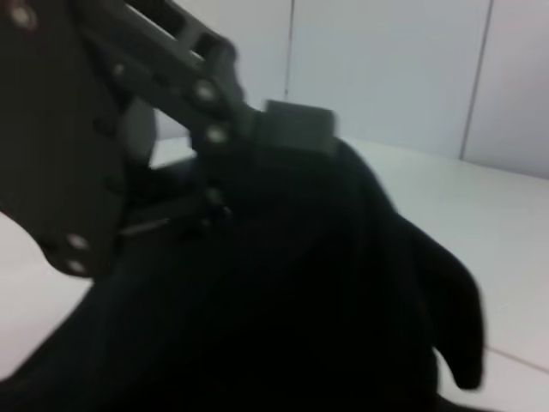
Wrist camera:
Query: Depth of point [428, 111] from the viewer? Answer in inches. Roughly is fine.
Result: 37 inches
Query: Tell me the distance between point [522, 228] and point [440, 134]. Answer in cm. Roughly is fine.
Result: 37 centimeters
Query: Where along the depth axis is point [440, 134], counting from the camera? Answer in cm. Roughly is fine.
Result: 94 centimeters
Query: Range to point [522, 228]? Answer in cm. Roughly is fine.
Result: 60 centimeters
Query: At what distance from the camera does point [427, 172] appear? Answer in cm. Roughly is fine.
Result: 83 centimeters
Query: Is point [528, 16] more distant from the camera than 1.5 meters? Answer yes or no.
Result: no
